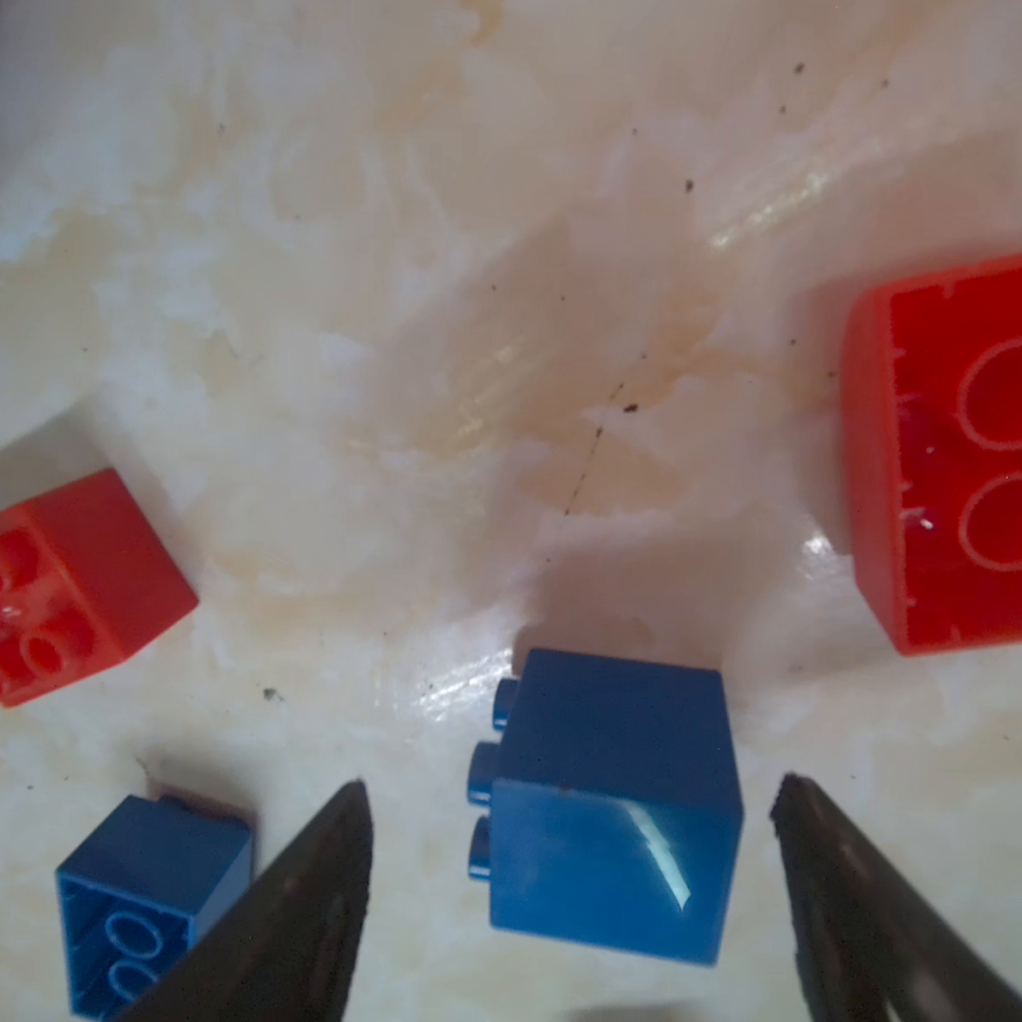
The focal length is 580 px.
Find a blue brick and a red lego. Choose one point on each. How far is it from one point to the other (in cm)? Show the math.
Blue brick: at (603, 848), depth ≈ 9.2 cm
Red lego: at (1009, 365), depth ≈ 7.3 cm
Difference across the image ≈ 8.5 cm
Depth difference = 9.2 − 7.3 = 1.9 cm
Distance = √(difference across the image² + depth difference²) = √(8.5² + 1.9²) = 8.7 cm
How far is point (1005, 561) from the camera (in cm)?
7.8
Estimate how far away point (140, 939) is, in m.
0.131
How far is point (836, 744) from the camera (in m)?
0.115
